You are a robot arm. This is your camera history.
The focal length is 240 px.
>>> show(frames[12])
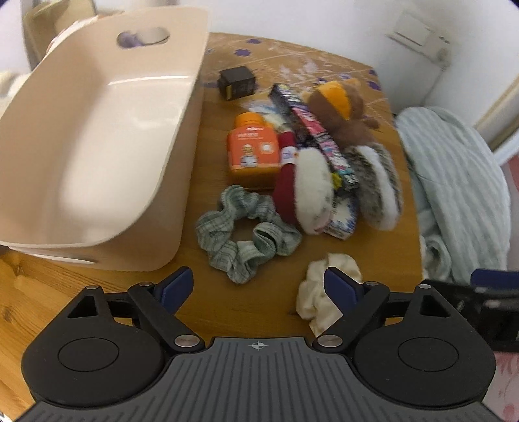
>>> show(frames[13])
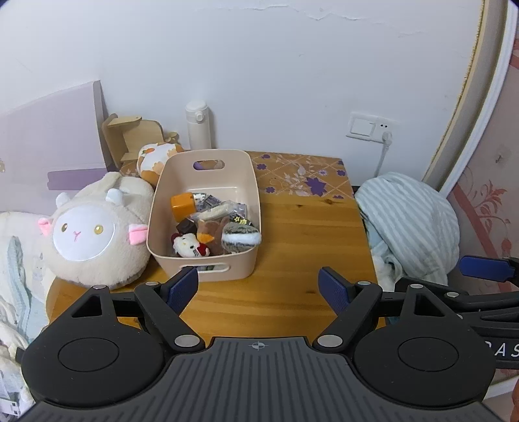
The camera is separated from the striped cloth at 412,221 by 21.5 inches.
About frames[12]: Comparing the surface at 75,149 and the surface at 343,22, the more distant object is the surface at 343,22.
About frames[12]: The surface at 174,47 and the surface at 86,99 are 5.6 inches apart.
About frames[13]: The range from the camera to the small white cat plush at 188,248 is 17.6 inches.
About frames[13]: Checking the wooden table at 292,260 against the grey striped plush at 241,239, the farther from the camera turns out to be the wooden table.
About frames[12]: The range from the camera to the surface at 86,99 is 9.4 inches.
